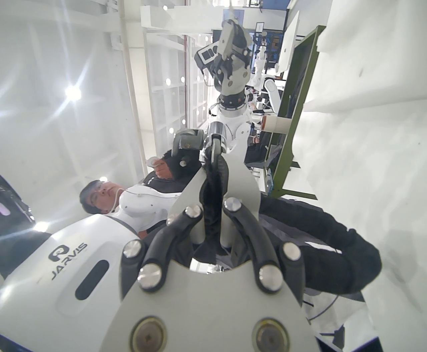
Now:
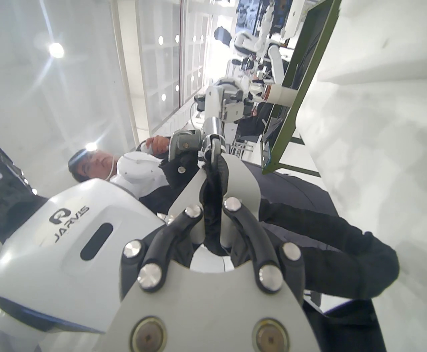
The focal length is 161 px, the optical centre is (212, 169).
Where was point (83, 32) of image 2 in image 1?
[98, 78]
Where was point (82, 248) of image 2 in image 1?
[77, 286]
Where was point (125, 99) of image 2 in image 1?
[135, 134]
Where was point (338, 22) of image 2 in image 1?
[319, 56]
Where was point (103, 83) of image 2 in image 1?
[116, 121]
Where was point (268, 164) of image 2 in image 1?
[271, 191]
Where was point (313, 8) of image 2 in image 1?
[299, 45]
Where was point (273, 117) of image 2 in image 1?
[273, 145]
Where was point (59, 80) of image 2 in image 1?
[76, 120]
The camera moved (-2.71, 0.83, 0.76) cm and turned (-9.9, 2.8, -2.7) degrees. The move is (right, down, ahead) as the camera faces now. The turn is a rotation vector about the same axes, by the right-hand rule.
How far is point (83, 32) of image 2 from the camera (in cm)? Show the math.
In image 1: (98, 78)
Lens distortion: too large to triangulate
Depth ≈ 326.0 cm
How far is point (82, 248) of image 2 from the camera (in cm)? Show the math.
In image 1: (77, 286)
Lens distortion: too large to triangulate
Depth ≈ 25.7 cm
